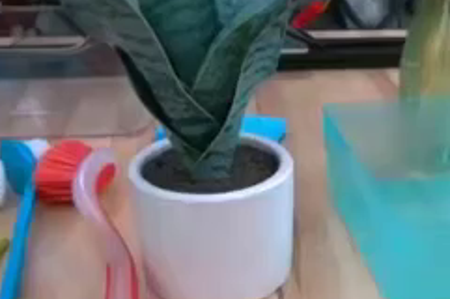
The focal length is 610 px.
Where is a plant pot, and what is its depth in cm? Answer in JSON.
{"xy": [217, 236], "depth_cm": 32.8}
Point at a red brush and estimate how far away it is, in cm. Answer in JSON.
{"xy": [60, 161], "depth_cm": 45.2}
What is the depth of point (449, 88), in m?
0.488
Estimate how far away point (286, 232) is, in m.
0.363
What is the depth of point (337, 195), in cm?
45.6
